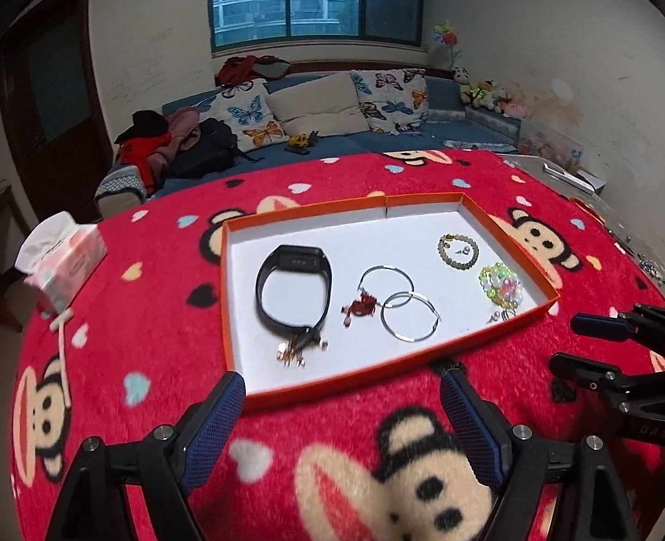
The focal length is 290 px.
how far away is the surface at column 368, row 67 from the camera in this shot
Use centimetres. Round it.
roughly 182 cm
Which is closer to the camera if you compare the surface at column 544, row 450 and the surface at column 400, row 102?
the surface at column 544, row 450
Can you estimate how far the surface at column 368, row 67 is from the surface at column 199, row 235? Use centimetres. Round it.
roughly 220 cm
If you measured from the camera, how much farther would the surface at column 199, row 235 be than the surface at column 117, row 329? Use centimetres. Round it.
roughly 10 cm
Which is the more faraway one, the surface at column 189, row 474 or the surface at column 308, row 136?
the surface at column 308, row 136
